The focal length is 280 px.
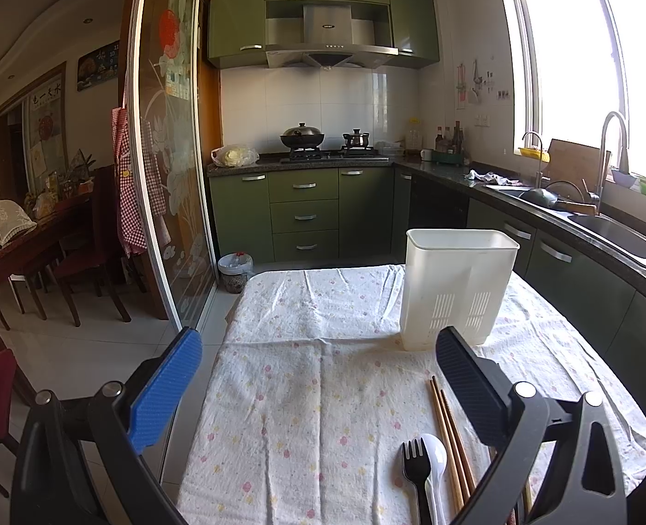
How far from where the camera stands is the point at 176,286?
121.8 centimetres

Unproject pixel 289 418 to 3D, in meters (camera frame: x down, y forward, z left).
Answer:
(0.172, 0.278, 0.036)

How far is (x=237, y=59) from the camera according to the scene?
1.65 m

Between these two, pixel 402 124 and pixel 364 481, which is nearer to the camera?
pixel 364 481

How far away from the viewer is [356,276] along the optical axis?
1.871 ft

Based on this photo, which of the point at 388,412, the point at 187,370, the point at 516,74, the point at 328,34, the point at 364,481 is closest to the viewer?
the point at 187,370

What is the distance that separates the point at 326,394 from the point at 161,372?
0.878 feet

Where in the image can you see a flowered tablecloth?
[321, 387]

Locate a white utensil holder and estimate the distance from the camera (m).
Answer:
(457, 288), 0.315 m

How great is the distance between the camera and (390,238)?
2105 millimetres

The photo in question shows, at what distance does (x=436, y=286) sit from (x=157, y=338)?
1.58m

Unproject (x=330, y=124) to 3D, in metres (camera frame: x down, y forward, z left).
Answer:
(-1.152, 2.179, -0.069)

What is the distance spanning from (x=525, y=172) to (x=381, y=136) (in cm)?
135.1

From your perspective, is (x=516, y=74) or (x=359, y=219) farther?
(x=359, y=219)

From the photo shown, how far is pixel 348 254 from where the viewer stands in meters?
2.13

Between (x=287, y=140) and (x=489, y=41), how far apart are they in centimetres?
160.5

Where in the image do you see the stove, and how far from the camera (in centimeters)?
(321, 154), 197.9 centimeters

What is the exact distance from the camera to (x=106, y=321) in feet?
4.88

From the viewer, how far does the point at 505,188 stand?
3.381 feet

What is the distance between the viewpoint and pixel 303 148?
1.93m

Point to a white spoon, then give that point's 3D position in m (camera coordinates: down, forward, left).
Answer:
(435, 450), at (0.191, 0.226, -0.114)
